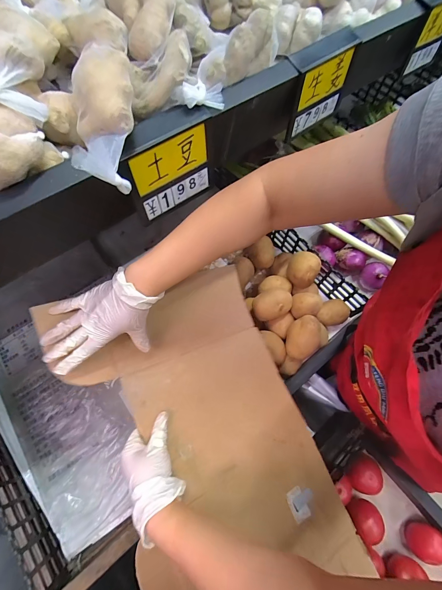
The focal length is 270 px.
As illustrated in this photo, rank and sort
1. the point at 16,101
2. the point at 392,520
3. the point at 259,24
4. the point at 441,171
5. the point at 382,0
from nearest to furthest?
1. the point at 441,171
2. the point at 16,101
3. the point at 259,24
4. the point at 382,0
5. the point at 392,520

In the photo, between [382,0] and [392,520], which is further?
[392,520]

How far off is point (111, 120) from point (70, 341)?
28.6 cm

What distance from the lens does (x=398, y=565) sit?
1.620 ft

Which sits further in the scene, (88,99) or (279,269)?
(279,269)

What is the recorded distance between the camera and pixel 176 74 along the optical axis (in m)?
0.272

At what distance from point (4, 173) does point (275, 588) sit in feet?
1.440

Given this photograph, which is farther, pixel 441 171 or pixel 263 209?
pixel 263 209

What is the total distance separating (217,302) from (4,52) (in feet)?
1.382

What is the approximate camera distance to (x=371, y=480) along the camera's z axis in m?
0.536

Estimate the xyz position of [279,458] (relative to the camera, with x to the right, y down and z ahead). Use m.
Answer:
(0.099, 0.276, 0.456)

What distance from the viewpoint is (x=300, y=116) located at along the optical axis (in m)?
0.400

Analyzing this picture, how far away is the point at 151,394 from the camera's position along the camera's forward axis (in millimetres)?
430

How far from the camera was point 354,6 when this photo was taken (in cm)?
41.8

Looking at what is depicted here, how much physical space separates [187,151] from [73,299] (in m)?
0.260

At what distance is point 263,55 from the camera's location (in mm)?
331

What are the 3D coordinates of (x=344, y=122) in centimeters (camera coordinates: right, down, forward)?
(38.7, -53.8, 84.4)

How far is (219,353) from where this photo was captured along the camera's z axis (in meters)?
0.512

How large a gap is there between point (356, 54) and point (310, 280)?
391mm

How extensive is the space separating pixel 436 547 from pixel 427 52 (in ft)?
2.982

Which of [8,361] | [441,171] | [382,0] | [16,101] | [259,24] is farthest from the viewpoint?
[8,361]

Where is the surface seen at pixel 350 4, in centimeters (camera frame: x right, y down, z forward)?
(19.5, -43.8, 40.7)

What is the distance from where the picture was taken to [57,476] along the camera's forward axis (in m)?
0.548
